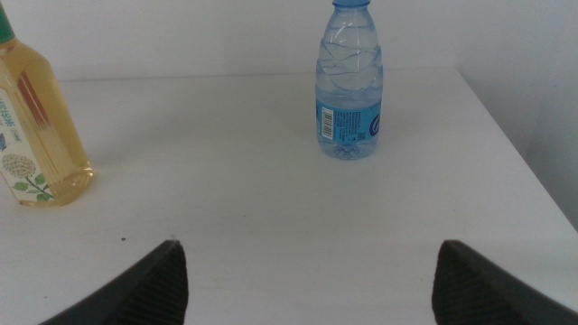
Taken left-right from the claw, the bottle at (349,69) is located 0.046 m right.
